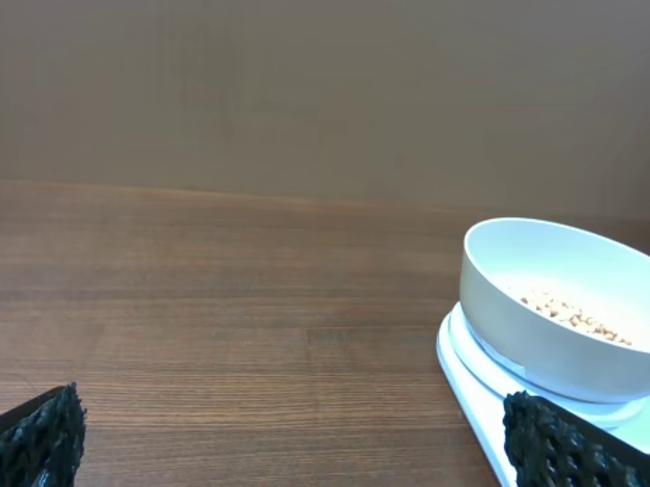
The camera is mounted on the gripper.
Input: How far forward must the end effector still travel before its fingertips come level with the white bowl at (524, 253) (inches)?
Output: Along where the gripper points, the separation between its tips and the white bowl is 11.0 in.
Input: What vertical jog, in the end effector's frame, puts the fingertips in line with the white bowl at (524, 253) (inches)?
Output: The gripper's vertical error to the white bowl at (524, 253), expressed in its own frame, is 3.9 in down.
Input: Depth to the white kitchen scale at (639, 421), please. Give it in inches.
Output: The camera's distance to the white kitchen scale comes out to 12.1 in.
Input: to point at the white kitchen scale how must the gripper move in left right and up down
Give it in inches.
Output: Relative to where the gripper currently aims, the white kitchen scale lies 9.0 in to the right and 6.5 in down.
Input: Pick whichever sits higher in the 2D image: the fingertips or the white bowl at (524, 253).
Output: The white bowl at (524, 253) is higher in the 2D image.
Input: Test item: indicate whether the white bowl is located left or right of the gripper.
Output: In the photo, the white bowl is found to the right of the gripper.
